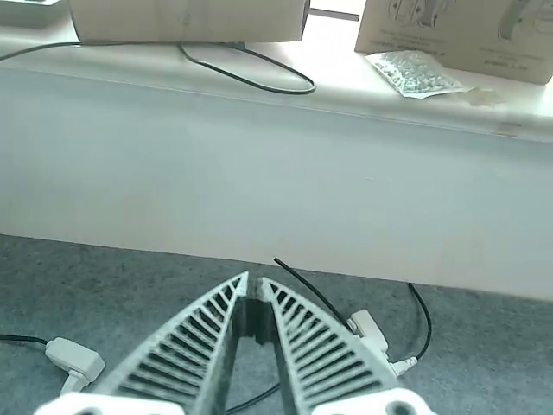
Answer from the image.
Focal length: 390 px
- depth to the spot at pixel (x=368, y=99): 0.316 meters
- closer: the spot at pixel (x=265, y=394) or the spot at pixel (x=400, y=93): the spot at pixel (x=400, y=93)
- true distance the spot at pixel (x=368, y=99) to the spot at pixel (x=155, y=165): 0.228 meters
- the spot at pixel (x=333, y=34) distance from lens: 0.390 meters
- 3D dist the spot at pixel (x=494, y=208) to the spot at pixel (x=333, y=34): 0.251 meters
